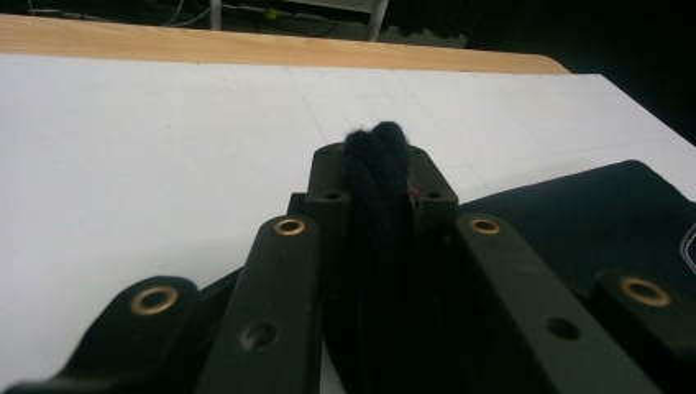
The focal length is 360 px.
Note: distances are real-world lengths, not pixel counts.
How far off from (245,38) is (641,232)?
0.424 metres

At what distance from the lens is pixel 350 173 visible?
95mm

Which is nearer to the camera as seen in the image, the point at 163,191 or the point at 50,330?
the point at 50,330

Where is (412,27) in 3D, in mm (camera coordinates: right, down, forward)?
(405, -1071, 2232)

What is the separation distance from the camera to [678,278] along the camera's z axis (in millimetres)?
269

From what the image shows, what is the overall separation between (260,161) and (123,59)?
0.177 m

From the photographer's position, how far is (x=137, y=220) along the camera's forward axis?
19.2 centimetres

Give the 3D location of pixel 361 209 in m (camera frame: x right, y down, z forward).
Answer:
(0.003, 0.003, 0.088)

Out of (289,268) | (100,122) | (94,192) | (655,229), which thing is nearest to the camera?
(289,268)

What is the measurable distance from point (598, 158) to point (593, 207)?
0.130 meters

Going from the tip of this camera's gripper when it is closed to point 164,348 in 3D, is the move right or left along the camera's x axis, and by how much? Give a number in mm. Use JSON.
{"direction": "left", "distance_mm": 32}

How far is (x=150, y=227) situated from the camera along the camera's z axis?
0.192 metres

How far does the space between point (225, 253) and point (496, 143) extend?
278 mm

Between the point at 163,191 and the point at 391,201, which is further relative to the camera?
the point at 163,191

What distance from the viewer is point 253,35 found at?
406 mm

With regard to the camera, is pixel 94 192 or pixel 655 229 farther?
pixel 655 229

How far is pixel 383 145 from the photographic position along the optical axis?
0.327 feet

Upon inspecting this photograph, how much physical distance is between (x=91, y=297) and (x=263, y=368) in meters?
0.158

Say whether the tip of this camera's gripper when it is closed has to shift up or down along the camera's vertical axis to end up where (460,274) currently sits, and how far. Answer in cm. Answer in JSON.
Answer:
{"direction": "down", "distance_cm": 2.1}

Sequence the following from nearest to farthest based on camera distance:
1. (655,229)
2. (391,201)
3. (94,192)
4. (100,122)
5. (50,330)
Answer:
1. (391,201)
2. (50,330)
3. (94,192)
4. (100,122)
5. (655,229)

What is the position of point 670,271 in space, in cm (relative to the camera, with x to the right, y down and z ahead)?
(24.8, 5.7, 27.2)

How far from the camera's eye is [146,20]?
143.0 centimetres

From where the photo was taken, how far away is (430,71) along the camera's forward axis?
1.382ft

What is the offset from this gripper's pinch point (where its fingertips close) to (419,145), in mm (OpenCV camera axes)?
(57, -41, 205)

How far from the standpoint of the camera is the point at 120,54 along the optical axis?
0.314 metres

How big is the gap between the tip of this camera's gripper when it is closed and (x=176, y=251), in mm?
128

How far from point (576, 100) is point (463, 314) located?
52.4 centimetres
